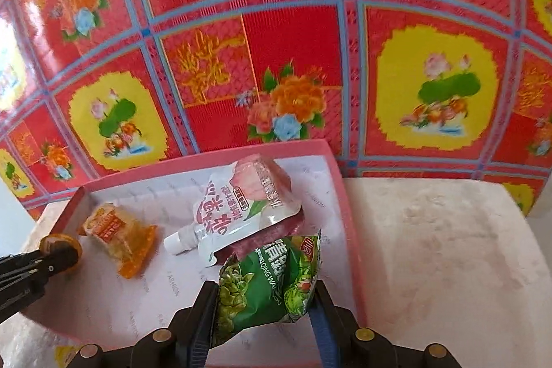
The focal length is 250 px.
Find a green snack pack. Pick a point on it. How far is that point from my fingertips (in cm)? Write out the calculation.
Where the fingertips would meet: at (267, 291), depth ≈ 12.9 cm
Green snack pack: at (265, 288), depth ≈ 9.9 cm
Forward = object depth − fingertip depth = 9.9 − 12.9 = -3.0 cm
Right of the fingertips ≈ -0.1 cm
Down from the fingertips ≈ -1.0 cm
Straight-line distance = √(forward² + right² + down²) = √((-3.0)² + (-0.1)² + (-1.0)²) = 3.2 cm
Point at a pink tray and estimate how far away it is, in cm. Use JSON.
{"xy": [90, 304], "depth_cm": 16.5}
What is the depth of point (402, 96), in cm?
15.5
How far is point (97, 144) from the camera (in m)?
0.219
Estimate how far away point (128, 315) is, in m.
0.156
